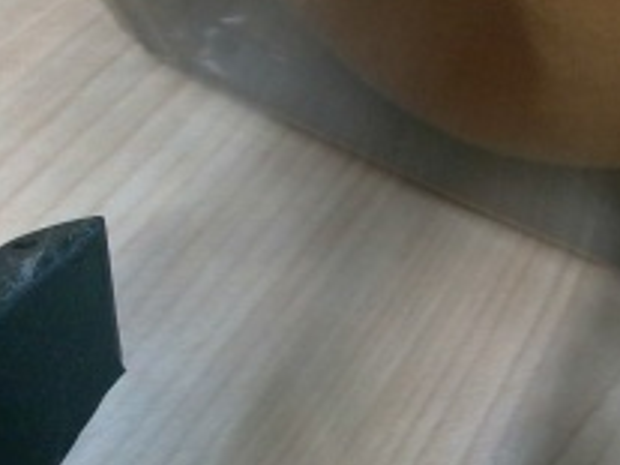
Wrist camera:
- Looking at this photo, would you say point column 22, row 346 is nearer to the camera than point column 142, row 439?
- Yes
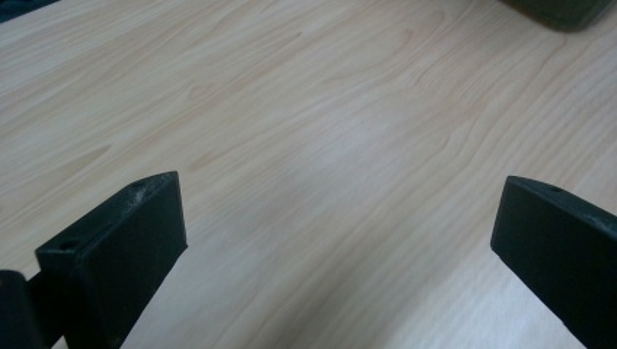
- Looking at this photo, would you say point column 253, row 202 is nearer to the camera than point column 379, row 301?
- No
